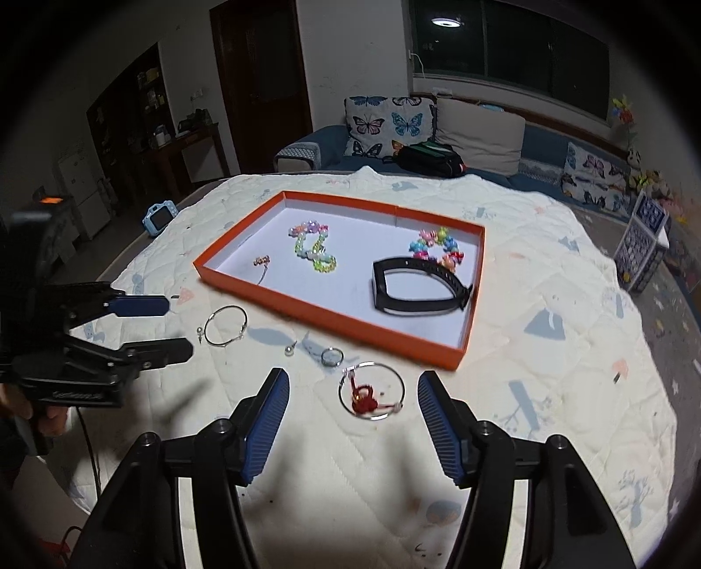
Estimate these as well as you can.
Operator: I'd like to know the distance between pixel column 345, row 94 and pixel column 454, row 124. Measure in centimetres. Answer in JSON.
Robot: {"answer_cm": 85.3}
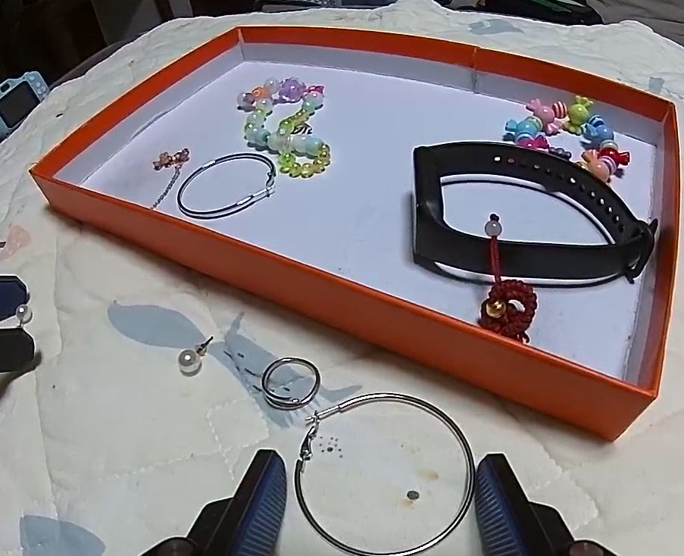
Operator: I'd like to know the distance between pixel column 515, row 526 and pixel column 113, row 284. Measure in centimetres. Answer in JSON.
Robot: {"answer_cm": 17.6}
